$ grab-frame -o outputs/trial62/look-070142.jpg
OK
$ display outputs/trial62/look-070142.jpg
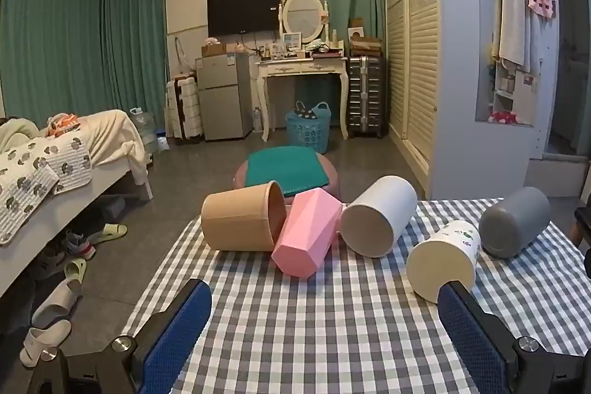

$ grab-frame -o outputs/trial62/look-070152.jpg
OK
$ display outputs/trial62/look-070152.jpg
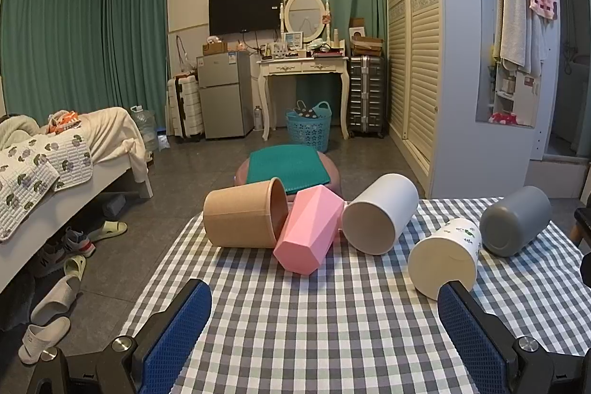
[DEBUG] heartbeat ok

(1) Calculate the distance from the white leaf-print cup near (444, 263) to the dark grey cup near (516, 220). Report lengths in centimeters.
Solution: 11.9 cm
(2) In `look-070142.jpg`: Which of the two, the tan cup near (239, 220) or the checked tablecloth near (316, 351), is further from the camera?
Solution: the tan cup
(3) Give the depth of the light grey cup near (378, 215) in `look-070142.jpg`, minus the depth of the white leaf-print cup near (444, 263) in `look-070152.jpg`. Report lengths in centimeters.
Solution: 5.5 cm
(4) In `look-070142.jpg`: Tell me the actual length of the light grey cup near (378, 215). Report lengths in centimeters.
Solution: 11.3 cm
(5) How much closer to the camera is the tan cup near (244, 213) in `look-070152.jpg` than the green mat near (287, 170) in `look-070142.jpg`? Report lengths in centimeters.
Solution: 37.8 cm
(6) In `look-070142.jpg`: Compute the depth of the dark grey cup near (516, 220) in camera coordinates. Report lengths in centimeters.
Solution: 28.7 cm
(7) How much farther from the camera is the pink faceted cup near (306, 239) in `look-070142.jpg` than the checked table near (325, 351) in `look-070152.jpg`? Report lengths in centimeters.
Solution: 7.4 cm
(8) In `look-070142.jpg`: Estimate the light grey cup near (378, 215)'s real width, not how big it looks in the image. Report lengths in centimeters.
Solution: 6.5 cm
